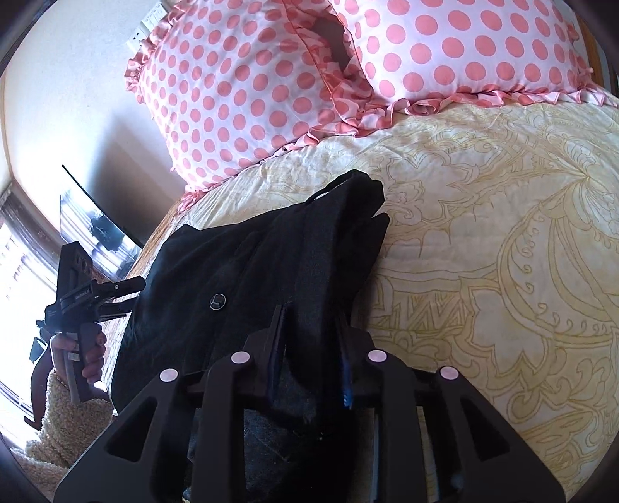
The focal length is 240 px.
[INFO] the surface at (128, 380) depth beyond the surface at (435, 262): 4 centimeters
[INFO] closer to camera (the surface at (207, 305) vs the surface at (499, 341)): the surface at (499, 341)
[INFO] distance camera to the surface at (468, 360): 9 centimeters
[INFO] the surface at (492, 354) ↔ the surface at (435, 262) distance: 7 centimeters
